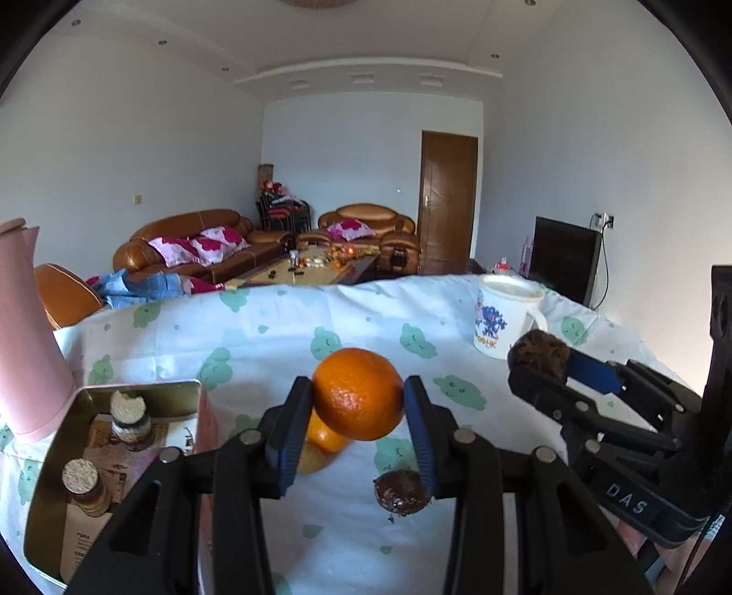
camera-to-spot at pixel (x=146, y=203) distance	7 feet
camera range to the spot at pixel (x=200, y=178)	9 feet
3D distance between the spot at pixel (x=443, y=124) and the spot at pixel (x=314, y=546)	15 feet
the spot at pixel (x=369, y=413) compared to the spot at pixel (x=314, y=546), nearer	the spot at pixel (x=369, y=413)
